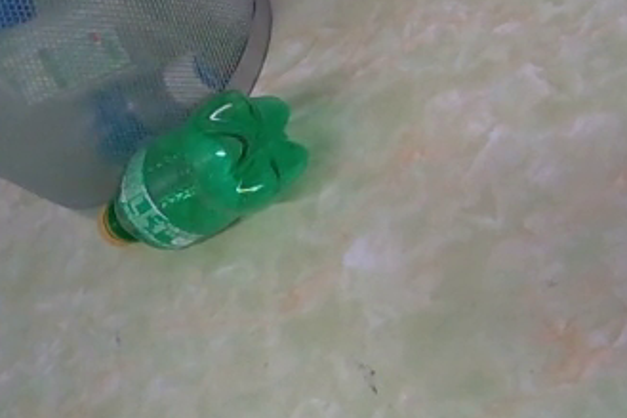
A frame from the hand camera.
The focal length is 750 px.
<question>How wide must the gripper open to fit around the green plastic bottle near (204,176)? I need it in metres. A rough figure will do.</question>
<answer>0.06m</answer>
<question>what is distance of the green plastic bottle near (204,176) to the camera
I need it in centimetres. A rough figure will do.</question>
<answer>37cm</answer>
